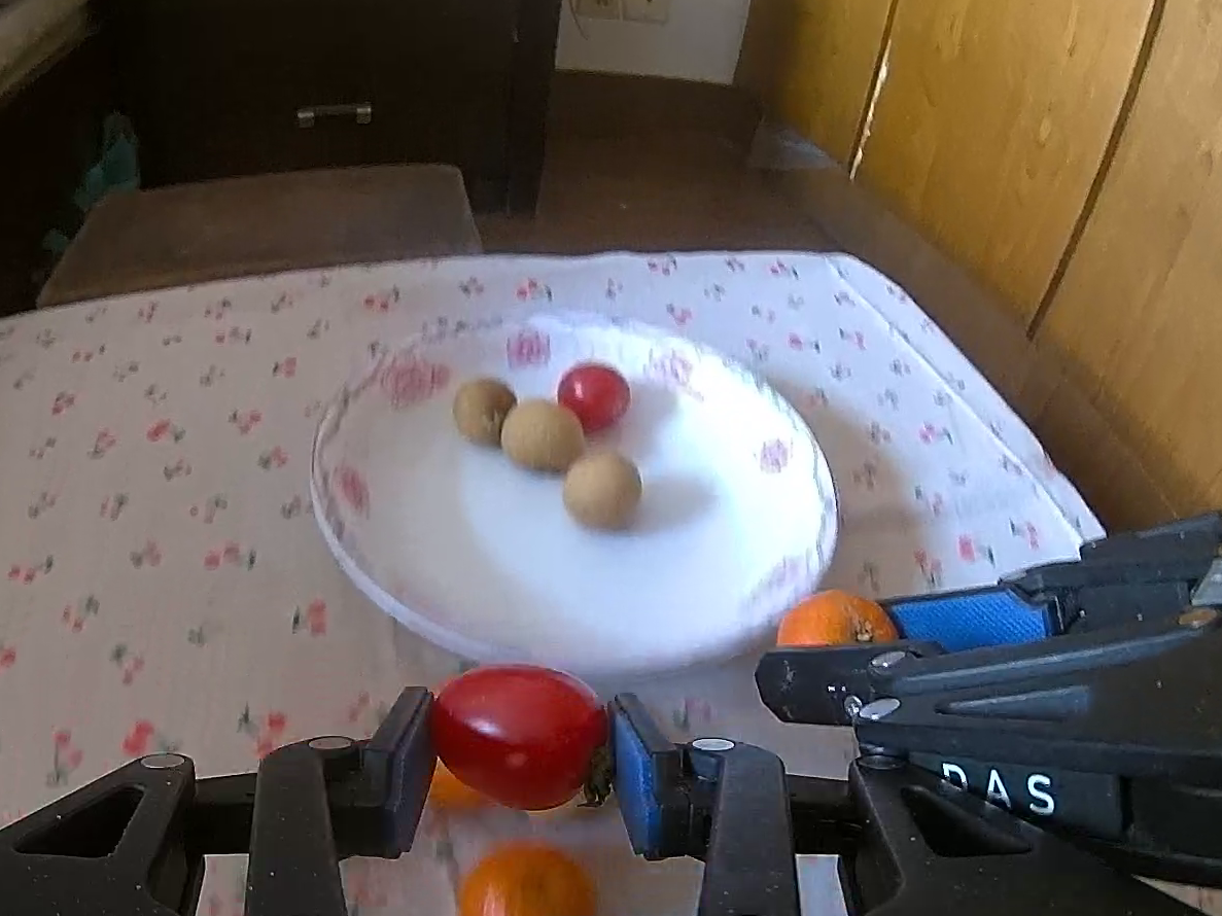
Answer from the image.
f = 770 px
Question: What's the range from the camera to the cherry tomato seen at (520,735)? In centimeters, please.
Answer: Around 13.6 cm.

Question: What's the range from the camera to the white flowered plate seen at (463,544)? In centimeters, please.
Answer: Around 26.5 cm.

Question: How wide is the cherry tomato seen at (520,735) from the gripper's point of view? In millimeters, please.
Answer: Around 32 mm.

